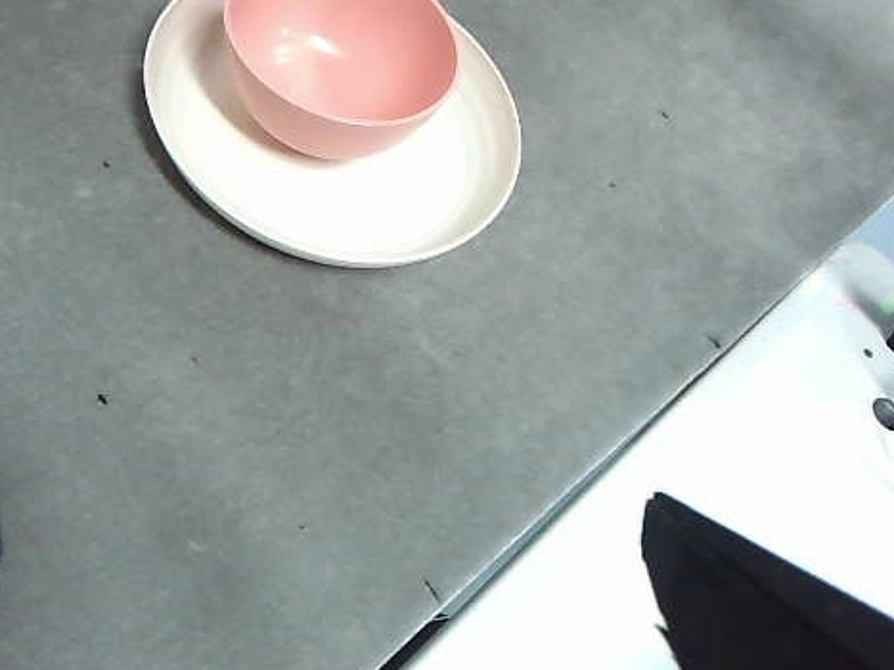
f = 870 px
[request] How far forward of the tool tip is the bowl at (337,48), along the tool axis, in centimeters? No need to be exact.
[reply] The bowl at (337,48): 40 centimeters.
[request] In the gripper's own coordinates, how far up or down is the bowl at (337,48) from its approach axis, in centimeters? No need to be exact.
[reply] Move the gripper 4 centimeters up.
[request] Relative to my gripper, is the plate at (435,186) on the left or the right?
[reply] Confirmed: right.
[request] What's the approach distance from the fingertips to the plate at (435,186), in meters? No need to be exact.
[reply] About 0.35 meters along the axis.
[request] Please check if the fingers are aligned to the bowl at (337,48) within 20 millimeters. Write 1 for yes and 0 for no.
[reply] 0
